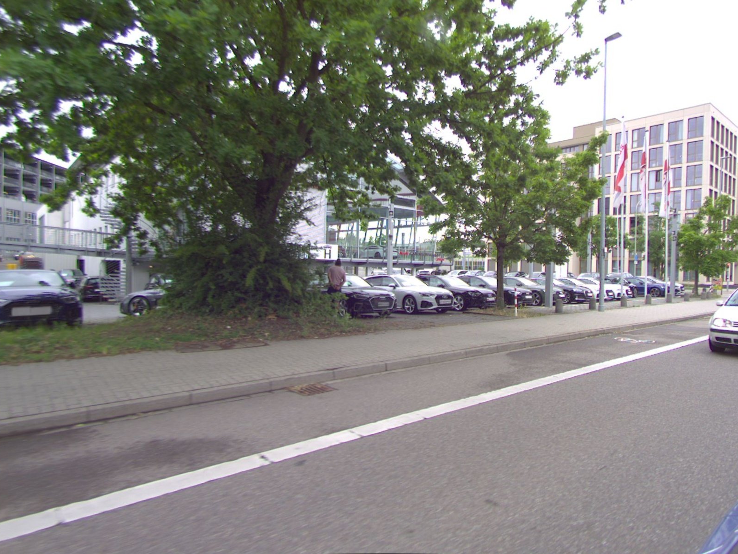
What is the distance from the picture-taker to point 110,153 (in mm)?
9378

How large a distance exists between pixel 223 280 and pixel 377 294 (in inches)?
211

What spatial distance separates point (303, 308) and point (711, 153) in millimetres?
78305

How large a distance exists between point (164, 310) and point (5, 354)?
4.27 meters

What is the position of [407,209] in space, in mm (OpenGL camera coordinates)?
(3672, 6005, -42509)

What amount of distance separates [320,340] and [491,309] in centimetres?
870

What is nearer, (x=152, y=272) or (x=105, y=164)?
(x=152, y=272)

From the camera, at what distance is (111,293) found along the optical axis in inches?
1094

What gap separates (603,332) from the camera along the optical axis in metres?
12.2

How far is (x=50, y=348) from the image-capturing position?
275 inches

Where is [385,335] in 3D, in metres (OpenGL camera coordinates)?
(0.36, -1.19, -9.69)

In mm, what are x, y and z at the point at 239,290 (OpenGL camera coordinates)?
(-2755, -279, -9865)

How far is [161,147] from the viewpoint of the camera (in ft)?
20.3

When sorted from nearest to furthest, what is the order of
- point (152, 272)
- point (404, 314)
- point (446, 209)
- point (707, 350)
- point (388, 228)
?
point (707, 350), point (152, 272), point (404, 314), point (446, 209), point (388, 228)

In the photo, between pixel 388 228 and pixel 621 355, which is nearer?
pixel 621 355

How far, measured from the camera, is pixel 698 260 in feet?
100

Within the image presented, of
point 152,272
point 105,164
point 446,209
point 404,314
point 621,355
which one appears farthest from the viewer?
point 446,209

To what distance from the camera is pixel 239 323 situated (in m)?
9.30

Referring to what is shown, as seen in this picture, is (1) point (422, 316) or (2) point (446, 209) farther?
(2) point (446, 209)

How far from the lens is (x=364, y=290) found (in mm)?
14228

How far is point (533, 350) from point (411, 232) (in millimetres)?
32790

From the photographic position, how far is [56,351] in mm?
6916

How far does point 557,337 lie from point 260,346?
6.86 metres
